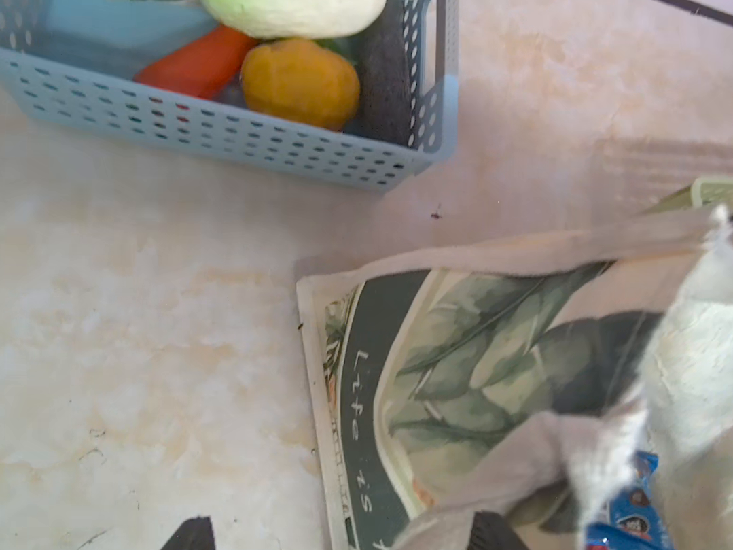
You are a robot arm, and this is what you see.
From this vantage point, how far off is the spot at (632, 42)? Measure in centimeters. 53.8 cm
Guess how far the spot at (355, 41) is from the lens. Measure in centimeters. 35.1 cm
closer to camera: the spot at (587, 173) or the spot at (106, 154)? the spot at (106, 154)
